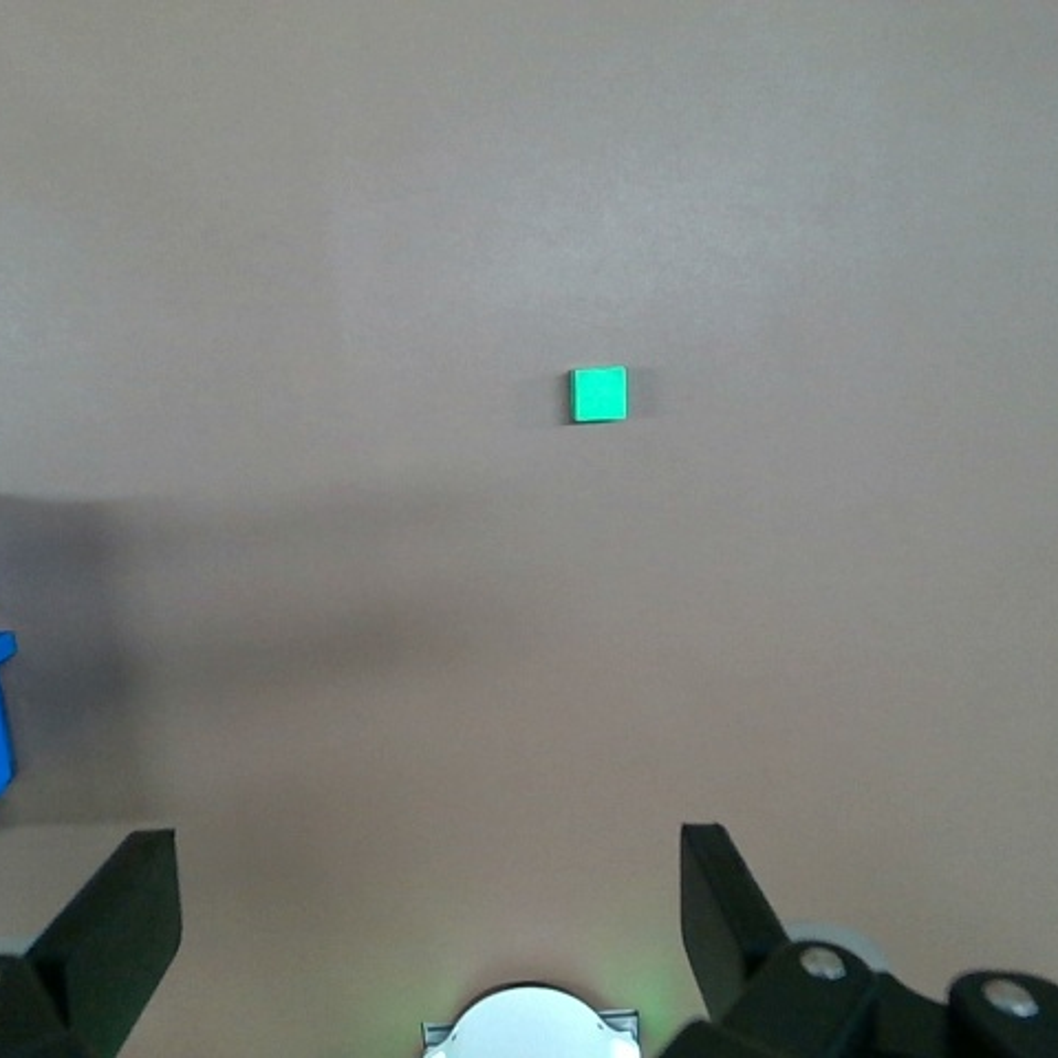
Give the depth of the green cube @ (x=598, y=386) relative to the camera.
59.5 cm

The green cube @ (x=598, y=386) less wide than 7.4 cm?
yes

